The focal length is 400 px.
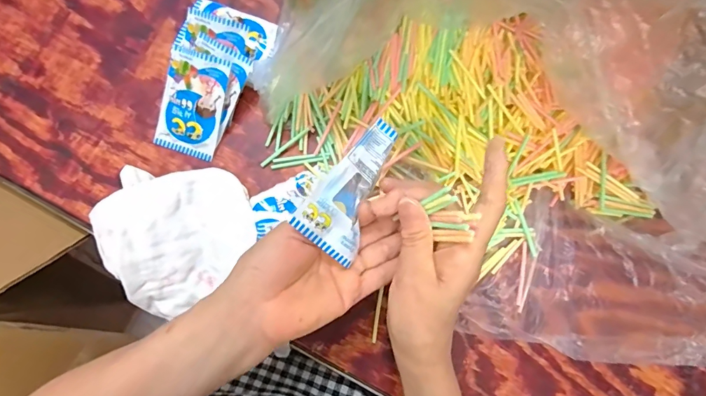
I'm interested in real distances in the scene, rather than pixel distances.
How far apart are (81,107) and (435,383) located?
1.449 feet

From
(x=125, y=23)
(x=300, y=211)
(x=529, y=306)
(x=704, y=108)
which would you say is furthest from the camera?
(x=125, y=23)

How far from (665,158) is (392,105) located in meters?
0.233

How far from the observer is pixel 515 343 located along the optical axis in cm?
38.9

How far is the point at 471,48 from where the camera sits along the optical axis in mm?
385

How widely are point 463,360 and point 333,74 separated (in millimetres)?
298

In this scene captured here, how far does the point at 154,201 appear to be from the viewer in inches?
14.63

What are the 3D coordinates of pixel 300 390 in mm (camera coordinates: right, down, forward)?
(-51, 185, 385)

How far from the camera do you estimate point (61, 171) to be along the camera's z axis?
413mm

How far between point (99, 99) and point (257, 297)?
1.044ft

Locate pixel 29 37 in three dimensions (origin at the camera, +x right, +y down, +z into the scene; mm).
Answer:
(-362, -180, 441)

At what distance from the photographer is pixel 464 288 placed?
26.1cm

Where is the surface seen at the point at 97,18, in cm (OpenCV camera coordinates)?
(-28.9, -20.4, 44.7)

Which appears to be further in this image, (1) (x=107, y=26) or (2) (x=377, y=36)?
(1) (x=107, y=26)

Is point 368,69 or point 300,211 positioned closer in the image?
point 300,211

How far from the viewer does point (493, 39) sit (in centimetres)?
38.2

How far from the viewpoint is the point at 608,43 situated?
0.299 meters

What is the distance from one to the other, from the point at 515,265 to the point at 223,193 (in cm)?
29.6

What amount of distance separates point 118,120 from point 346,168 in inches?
11.58

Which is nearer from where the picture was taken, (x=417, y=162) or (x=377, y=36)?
(x=377, y=36)

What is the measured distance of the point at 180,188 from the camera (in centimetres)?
38.2

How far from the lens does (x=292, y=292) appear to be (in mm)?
275

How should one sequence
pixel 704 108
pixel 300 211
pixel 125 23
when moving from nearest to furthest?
pixel 300 211 < pixel 704 108 < pixel 125 23
